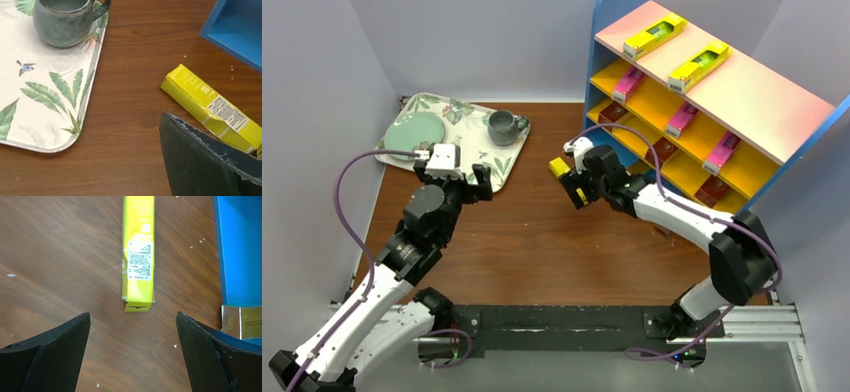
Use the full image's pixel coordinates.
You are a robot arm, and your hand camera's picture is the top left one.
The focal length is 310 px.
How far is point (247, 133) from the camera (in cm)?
42.1
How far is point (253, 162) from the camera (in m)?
0.087
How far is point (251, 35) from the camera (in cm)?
56.5
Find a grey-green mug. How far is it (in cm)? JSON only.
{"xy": [64, 13], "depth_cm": 44.4}
